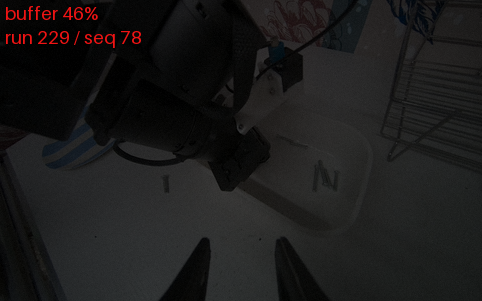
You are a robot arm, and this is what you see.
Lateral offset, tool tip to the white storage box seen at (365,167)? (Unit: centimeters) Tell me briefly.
Estimate: 15.2 cm to the right.
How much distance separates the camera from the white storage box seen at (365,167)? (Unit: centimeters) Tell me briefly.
About 20.9 cm.
